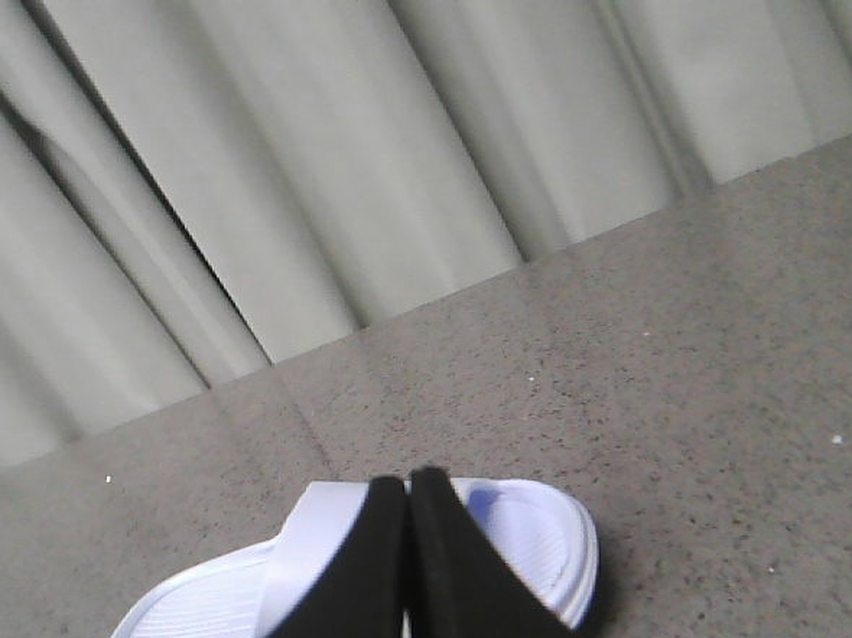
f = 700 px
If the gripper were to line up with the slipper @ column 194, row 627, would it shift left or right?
left
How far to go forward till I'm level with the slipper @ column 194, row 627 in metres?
about 0.17 meters
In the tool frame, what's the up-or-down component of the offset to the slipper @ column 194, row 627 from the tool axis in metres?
0.18 meters down
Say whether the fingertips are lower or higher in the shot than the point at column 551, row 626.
higher
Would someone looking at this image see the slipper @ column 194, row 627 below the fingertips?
yes
